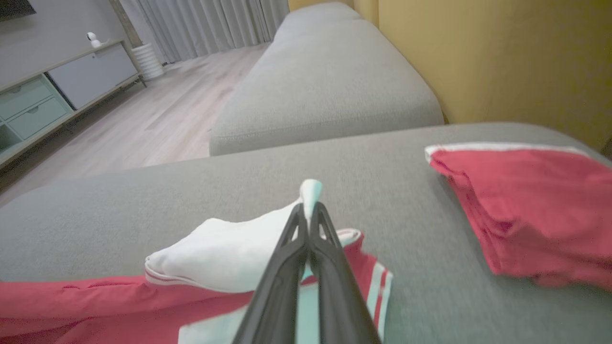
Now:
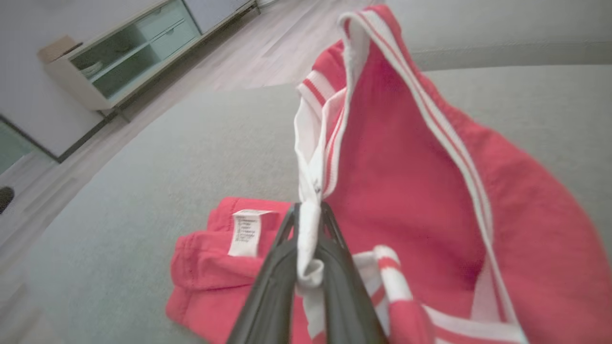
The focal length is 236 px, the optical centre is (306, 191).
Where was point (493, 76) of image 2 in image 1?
[280, 158]
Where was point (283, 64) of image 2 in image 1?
[168, 136]
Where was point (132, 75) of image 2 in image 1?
out of view
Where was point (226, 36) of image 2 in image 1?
[107, 109]
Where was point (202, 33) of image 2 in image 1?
[76, 109]
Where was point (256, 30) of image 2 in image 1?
[141, 103]
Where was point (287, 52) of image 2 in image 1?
[172, 124]
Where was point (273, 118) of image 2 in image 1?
[95, 215]
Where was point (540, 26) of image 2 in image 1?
[331, 109]
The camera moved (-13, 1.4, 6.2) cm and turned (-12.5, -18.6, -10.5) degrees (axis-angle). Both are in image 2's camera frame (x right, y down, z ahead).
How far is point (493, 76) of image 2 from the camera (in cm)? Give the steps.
In image 1: (280, 158)
Lens distortion: too large to triangulate
Estimated depth ~ 26.8 cm
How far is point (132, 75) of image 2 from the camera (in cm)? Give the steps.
In image 1: out of view, so can't triangulate
Estimated depth ~ 176.6 cm
